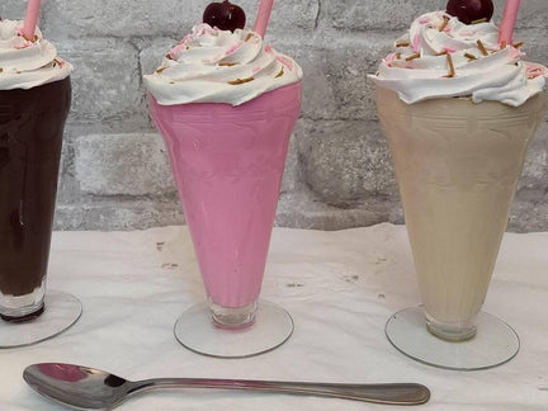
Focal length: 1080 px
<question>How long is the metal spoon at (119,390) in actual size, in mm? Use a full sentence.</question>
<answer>The longest side of the metal spoon at (119,390) is approximately 198 mm.</answer>
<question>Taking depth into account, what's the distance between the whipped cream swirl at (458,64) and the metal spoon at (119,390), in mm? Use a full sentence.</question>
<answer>A string stretched from the whipped cream swirl at (458,64) to the metal spoon at (119,390) would measure 232 mm.</answer>
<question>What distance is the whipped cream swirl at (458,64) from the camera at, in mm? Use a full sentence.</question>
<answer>From the lens, the whipped cream swirl at (458,64) is about 533 mm away.</answer>
